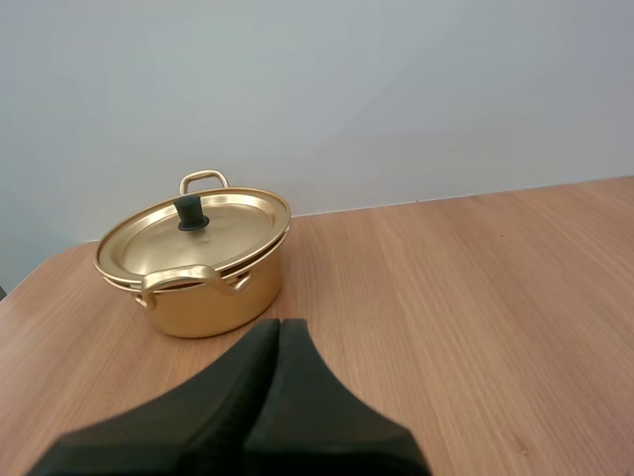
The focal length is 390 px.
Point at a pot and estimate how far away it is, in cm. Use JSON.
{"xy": [204, 298], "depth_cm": 29.4}
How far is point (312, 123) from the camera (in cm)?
44.5
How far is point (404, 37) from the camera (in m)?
0.40
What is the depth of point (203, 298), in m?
0.29
